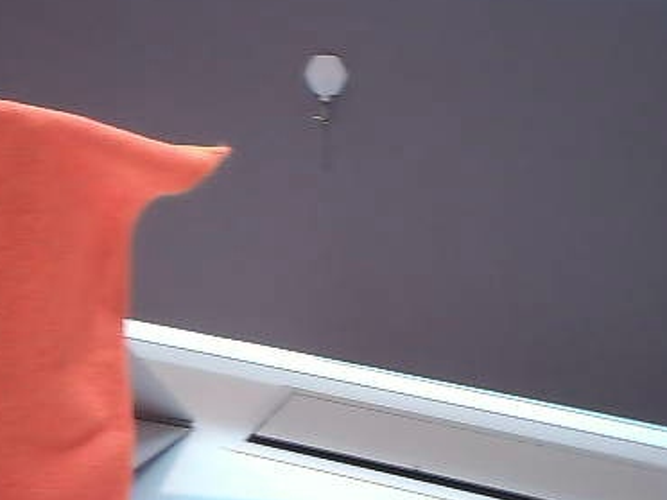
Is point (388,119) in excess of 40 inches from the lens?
nope
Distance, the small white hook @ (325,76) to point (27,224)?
About 12.4 inches apart.
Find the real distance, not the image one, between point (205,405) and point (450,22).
About 13.2 inches apart.
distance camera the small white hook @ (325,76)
24.6 inches.
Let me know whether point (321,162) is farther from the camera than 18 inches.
yep
